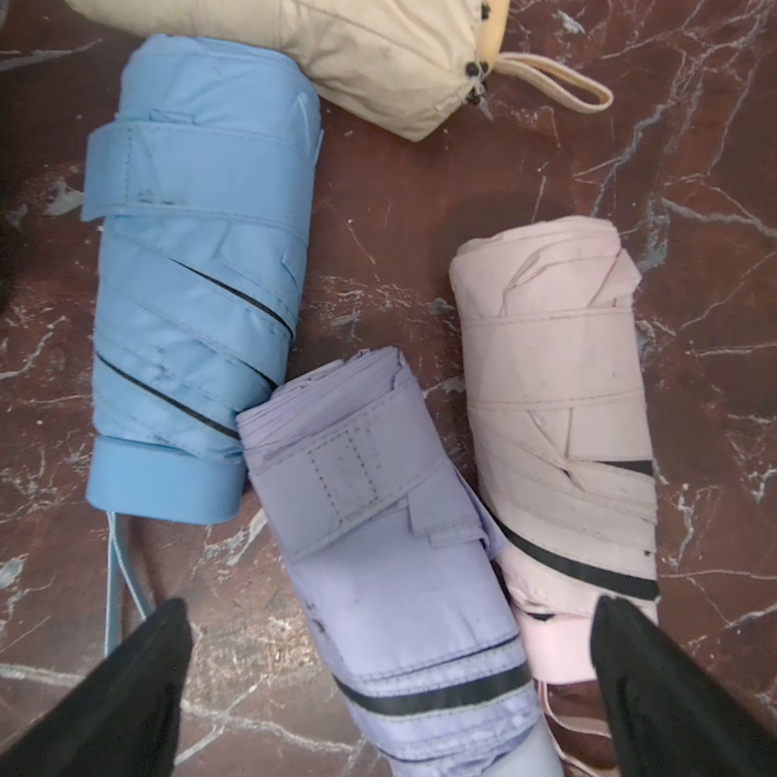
<question>The pink umbrella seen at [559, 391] sits on which side of the fingers, left or right?
1) left 2) right</question>
<answer>2) right</answer>
<question>The pink umbrella: how far above or below the gripper axis, as the wrist camera sees it?</question>
<answer>up: 0.7 cm</answer>
<question>Teleop check — nudging the hand 5 cm forward, would it still be short of the pink umbrella?
1) Yes 2) No</question>
<answer>1) Yes</answer>
